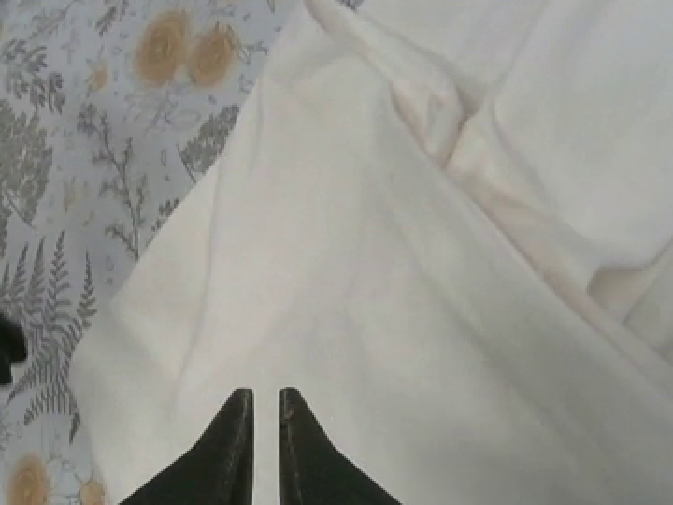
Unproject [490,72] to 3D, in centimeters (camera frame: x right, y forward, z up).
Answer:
(4.8, 24.3, 5.7)

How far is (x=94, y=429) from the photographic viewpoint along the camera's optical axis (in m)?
0.335

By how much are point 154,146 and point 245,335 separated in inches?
4.90

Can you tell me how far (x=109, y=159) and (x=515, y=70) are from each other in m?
0.222

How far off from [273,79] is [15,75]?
246 mm

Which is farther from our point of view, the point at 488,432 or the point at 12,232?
the point at 12,232

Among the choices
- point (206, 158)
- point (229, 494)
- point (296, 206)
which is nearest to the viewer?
point (229, 494)

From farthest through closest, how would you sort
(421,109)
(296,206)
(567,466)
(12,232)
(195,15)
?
(12,232) → (195,15) → (296,206) → (421,109) → (567,466)

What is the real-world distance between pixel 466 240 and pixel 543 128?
0.129 feet

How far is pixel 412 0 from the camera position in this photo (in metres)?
0.270

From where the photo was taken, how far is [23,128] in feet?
1.440

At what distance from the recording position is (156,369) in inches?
12.27

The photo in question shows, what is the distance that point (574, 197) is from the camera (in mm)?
213

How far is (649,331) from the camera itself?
0.193 meters

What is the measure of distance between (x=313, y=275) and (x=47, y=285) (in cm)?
19.3

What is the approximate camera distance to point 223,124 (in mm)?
327

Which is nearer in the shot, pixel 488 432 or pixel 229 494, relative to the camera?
pixel 229 494

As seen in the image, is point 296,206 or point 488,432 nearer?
point 488,432

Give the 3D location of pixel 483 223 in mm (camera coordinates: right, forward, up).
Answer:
(42, 220, 8)

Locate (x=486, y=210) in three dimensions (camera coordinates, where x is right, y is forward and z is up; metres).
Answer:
(0.045, 0.226, 0.012)

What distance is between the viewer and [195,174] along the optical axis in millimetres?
331

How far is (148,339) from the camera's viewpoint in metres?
0.316

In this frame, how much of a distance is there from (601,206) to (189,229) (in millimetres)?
166
